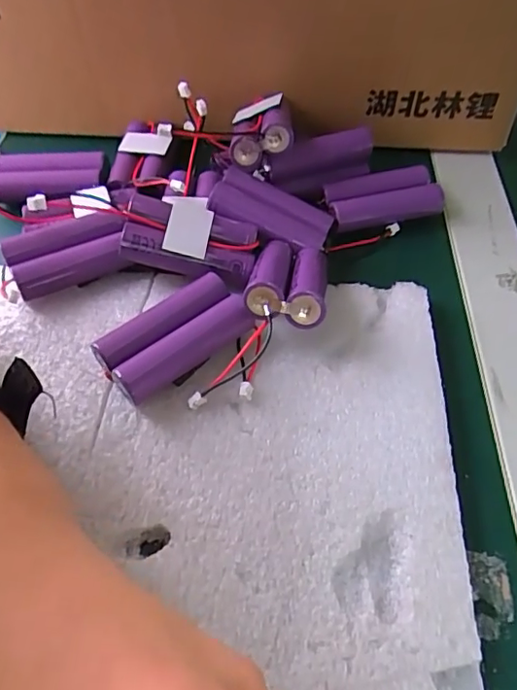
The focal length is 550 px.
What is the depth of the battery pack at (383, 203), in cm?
32.6
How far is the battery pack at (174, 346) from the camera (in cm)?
24.7
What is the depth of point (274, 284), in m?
0.258
